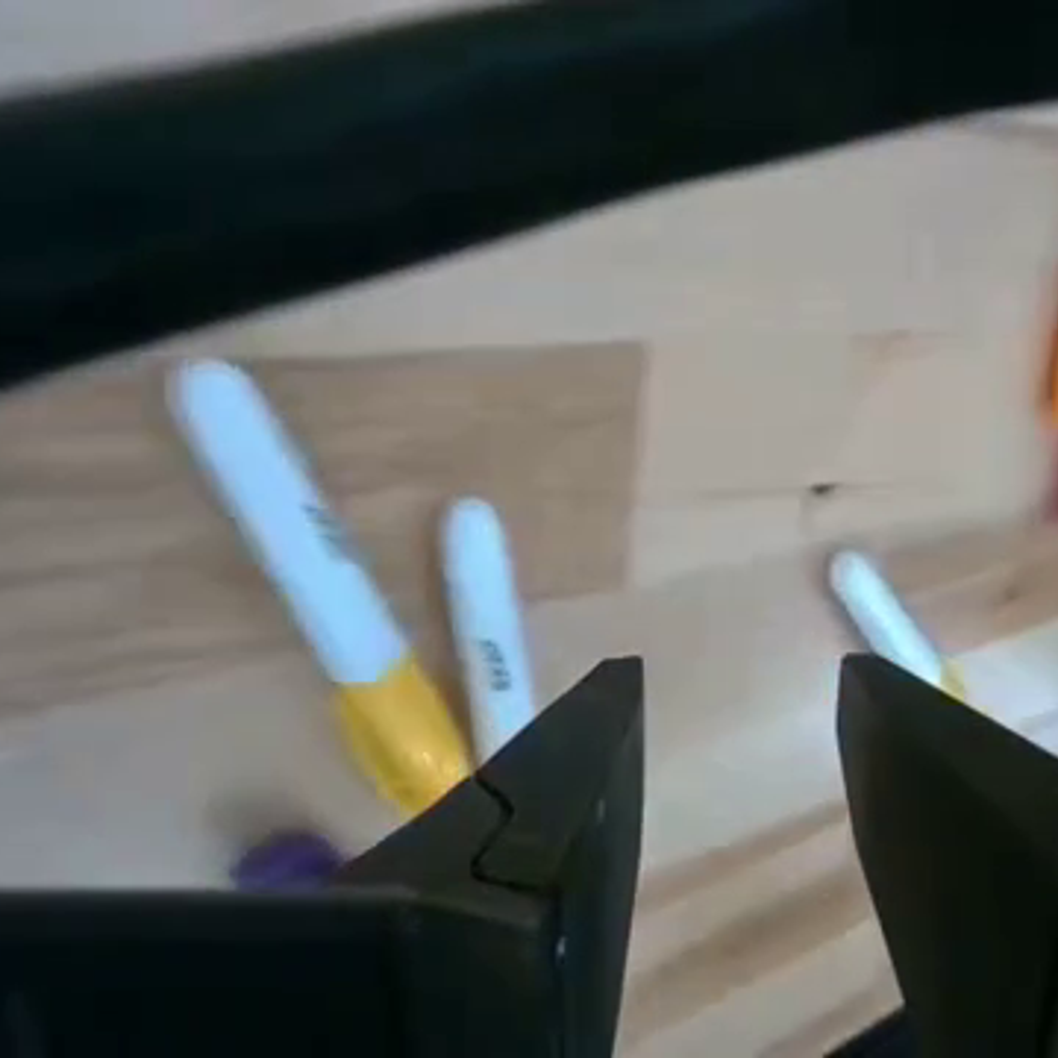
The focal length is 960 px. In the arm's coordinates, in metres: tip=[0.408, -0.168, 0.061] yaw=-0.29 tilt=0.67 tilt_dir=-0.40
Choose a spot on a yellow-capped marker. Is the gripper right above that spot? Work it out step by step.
Yellow-capped marker: at (321, 601)
Spot straight below the gripper: (499, 542)
Gap right in the image ≈ -0.029 m
Gap up in the image ≈ 0.000 m
Image right, in the arm's axes = (cos(yaw), sin(yaw)) = (cos(-0.29), sin(-0.29)) = (0.958, -0.286)
Image up, in the arm's axes = (-sin(yaw), cos(yaw)) = (0.286, 0.958)
Move = gap right × image right + gap up × image up = -0.029 × (0.958, -0.286) + 0.000 × (0.286, 0.958) = (-0.028, 0.008) m
Target = tip + move = (0.408, -0.168) + (-0.028, 0.008) = (0.380, -0.160) m
Distance to move = √((-0.028)² + 0.008²) = 0.029 m
Lined up (within 0.02 m)? 0.029 ≥ 0.02, so no
